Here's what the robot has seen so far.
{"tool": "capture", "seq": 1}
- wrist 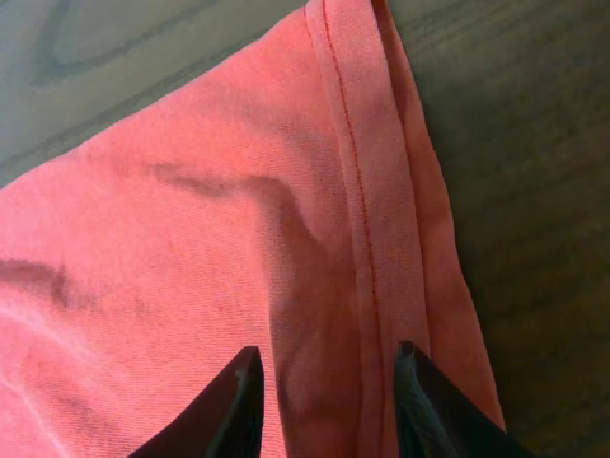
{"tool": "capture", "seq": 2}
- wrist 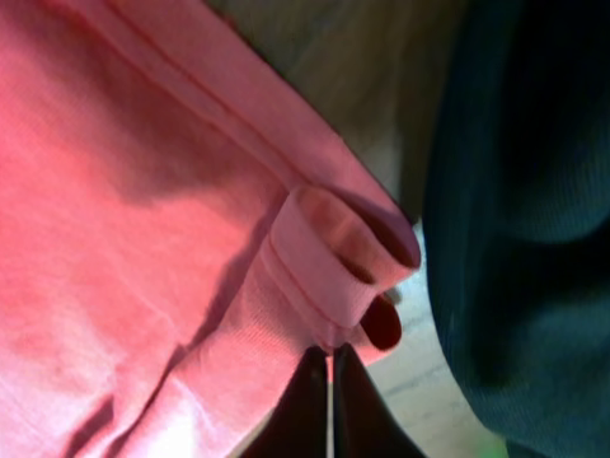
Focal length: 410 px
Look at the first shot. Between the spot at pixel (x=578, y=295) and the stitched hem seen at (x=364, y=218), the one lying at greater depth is the stitched hem seen at (x=364, y=218).
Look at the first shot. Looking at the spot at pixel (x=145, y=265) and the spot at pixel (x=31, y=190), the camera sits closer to the spot at pixel (x=145, y=265).
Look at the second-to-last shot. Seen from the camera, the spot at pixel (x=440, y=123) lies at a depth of 10 cm.
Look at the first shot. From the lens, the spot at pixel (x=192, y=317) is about 13 cm away.
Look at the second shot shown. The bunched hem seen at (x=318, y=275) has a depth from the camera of 10 cm.
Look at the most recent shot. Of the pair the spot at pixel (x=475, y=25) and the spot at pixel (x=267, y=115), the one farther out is the spot at pixel (x=267, y=115).
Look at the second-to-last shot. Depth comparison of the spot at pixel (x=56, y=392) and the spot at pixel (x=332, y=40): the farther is the spot at pixel (x=56, y=392).
